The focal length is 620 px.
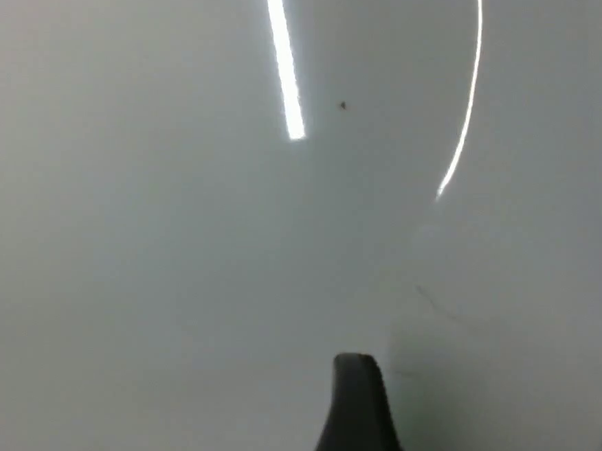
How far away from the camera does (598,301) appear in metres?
0.125

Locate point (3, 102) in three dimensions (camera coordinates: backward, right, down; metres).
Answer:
(-0.155, -0.076, -0.031)

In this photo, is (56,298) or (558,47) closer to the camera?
(558,47)

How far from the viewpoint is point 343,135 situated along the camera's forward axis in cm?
13.5

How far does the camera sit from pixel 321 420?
147 millimetres

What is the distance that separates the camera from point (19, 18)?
0.150 m

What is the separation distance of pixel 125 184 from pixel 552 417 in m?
0.108

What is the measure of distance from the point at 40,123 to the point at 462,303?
110 mm

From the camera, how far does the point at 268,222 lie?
14.2 centimetres

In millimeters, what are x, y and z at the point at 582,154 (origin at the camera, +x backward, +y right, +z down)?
(-123, 53, -13)

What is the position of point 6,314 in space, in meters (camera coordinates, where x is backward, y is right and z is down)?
(-0.166, -0.081, 0.024)

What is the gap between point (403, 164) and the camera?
0.439 feet

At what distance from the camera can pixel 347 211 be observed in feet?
0.453

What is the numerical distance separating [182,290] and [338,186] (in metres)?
0.047

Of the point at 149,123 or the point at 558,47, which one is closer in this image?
the point at 558,47

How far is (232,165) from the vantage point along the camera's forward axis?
0.142m

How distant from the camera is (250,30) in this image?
0.446 ft

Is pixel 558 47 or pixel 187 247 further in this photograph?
pixel 187 247

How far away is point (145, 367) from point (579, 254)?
104 millimetres

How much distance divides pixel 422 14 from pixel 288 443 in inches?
3.99
